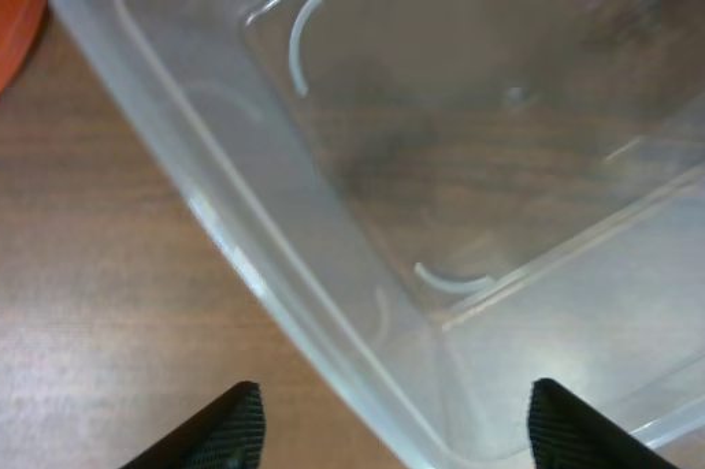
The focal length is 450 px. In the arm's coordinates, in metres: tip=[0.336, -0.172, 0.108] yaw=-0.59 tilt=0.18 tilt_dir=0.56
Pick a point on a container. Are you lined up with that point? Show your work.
Container: pixel (505, 185)
Going straight down, the gripper lands at: (379, 246)
Gap right in the picture ≈ 0.059 m
Gap up in the picture ≈ 0.029 m
Picture right, in the arm's axes = (cos(yaw), sin(yaw)) = (cos(-0.59), sin(-0.59)) = (0.831, -0.556)
Picture up, in the arm's axes = (-sin(yaw), cos(yaw)) = (0.556, 0.831)
Move = gap right × picture right + gap up × picture up = 0.059 × (0.831, -0.556) + 0.029 × (0.556, 0.831) = (0.065, -0.009) m
New position = tip + move = (0.336, -0.172) + (0.065, -0.009) = (0.401, -0.181) m
Length of the move = √(0.065² + (-0.009)²) = 0.066 m
Lined up (within 0.02 m)? 0.066 ≥ 0.02, so no
